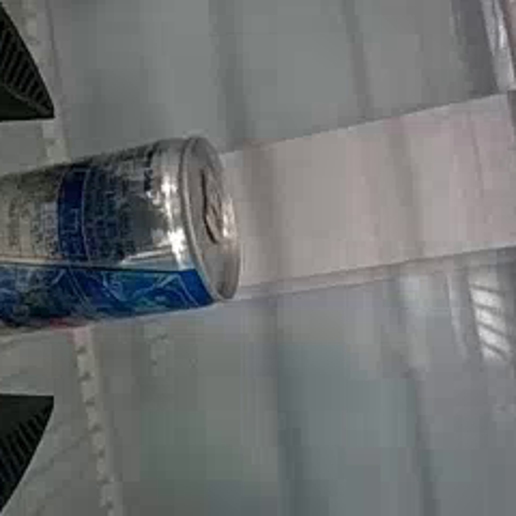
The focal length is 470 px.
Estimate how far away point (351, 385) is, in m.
0.294
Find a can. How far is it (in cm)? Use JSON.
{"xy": [82, 241], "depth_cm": 12.7}
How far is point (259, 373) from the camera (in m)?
0.308
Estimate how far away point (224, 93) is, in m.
0.305
